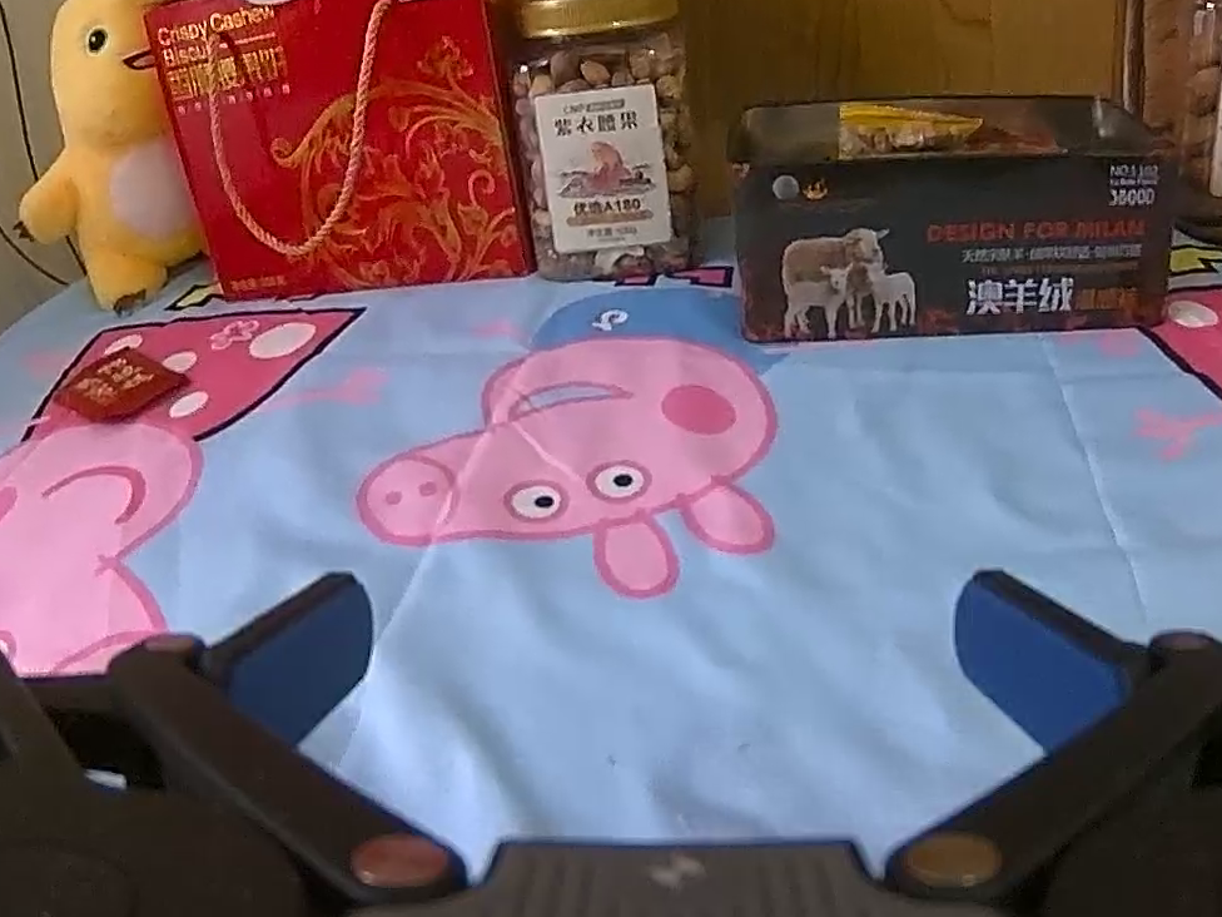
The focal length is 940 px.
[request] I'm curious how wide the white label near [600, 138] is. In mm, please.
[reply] About 62 mm across.
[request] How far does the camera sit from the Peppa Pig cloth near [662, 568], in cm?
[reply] It's 29.9 cm away.
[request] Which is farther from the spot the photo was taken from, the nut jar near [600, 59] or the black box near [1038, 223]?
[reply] The nut jar is deeper.
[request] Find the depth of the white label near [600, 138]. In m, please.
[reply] Depth: 0.466 m.
